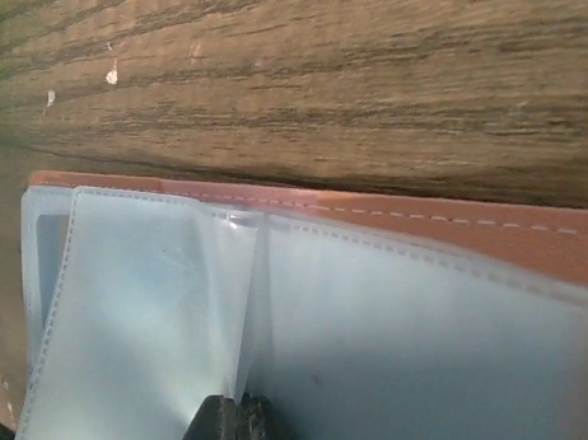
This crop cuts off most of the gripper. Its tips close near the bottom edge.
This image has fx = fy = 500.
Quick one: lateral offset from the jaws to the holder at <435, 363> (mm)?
Right by 28 millimeters.
